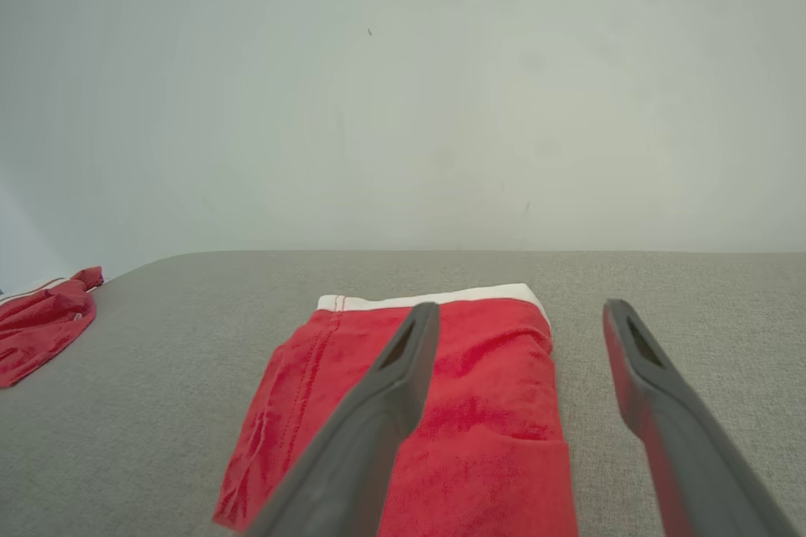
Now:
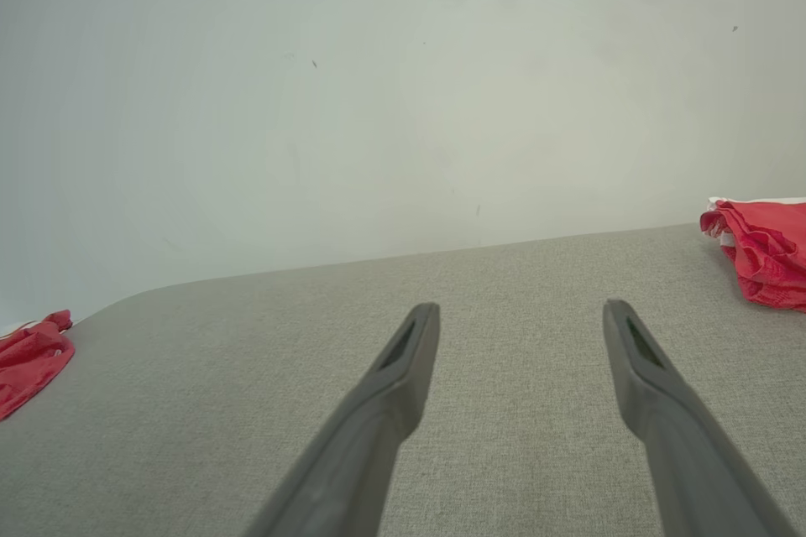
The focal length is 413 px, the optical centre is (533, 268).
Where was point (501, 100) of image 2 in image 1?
[564, 90]
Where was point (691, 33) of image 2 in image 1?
[793, 31]
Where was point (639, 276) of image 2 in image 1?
[711, 316]
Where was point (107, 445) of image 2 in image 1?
[101, 440]
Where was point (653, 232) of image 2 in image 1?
[724, 259]
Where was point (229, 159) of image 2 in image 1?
[272, 128]
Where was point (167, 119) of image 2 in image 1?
[213, 80]
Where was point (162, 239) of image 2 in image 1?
[200, 203]
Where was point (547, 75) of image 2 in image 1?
[619, 66]
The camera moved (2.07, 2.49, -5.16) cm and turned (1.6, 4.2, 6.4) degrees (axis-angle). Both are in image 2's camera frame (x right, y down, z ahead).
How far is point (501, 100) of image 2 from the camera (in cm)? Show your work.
Match in image 1: (564, 90)
Lens distortion: small
Corrected for the turn = (564, 90) rotated by (-1.6, -4.2, -6.4) degrees = (514, 103)
Shift in x = 514 - 501 = 13 px
Pixels from centre = 514 - 533 = -19 px
Depth = (focal length * move right - pixels from centre * move ahead) / shift = (413 * 2.07 - (-19) * (-5.16)) / 13 = (854.91 - 98.04) / 13 = 756.87 / 13 = 58.2 cm
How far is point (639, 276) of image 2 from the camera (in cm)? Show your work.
Match in image 1: (711, 316)
Lens distortion: small
Corrected for the turn = (711, 316) rotated by (-1.6, -4.2, -6.4) degrees = (681, 308)
Shift in x = 681 - 639 = 42 px
Pixels from centre = 681 - 533 = 148 px
Depth = (focal length * move right - pixels from centre * move ahead) / shift = (413 * 2.07 - 148 * (-5.16)) / 42 = (854.91 - (-763.68)) / 42 = 1618.59 / 42 = 38.5 cm
